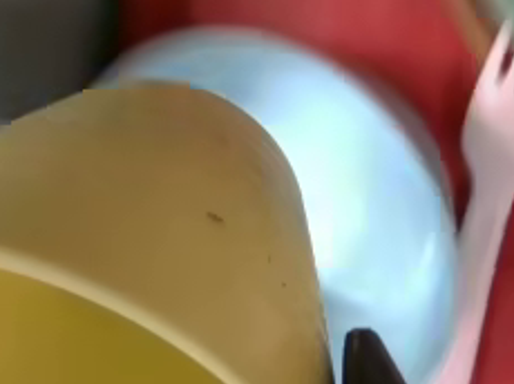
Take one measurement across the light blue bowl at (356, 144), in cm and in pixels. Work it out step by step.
Real size ≈ 10.6 cm
Edge pixels: (206, 29), (448, 345)
Size in pixels = √((448 − 206)² + (345 − 29)²) = 398 px
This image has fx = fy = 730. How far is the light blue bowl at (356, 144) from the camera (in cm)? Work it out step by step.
Distance from the camera = focal length × real size / size in pixels = 730 × 10.6 / 398 = 19.4 cm
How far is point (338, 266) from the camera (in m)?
0.189
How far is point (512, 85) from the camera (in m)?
0.199
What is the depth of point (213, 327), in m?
0.066
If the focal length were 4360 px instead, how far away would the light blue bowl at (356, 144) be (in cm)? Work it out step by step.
Distance from the camera = focal length × real size / size in pixels = 4360 × 10.6 / 398 = 116.1 cm
